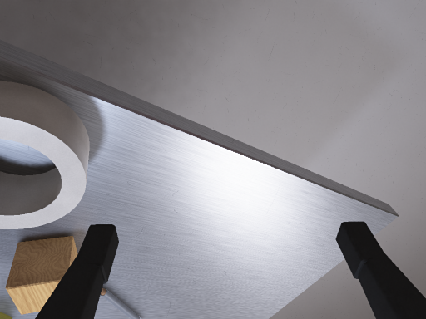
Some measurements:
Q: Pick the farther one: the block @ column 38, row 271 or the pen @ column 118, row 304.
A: The pen
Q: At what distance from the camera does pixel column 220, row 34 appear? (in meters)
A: About 0.890 meters
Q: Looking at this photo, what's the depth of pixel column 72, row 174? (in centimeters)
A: About 23.0 centimeters
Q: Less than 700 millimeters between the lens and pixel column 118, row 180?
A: Yes
